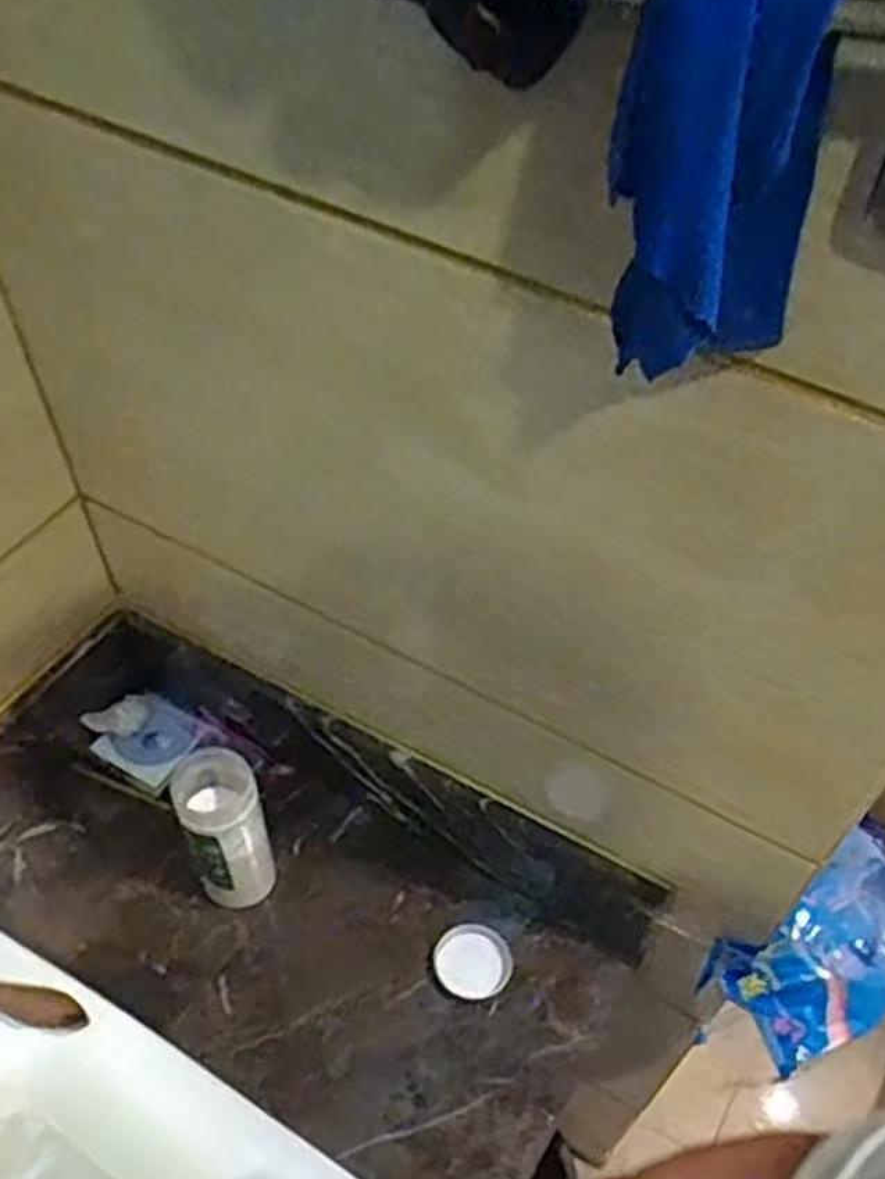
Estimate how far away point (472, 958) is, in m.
0.779
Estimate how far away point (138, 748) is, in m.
0.870
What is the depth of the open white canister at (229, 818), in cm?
76.9
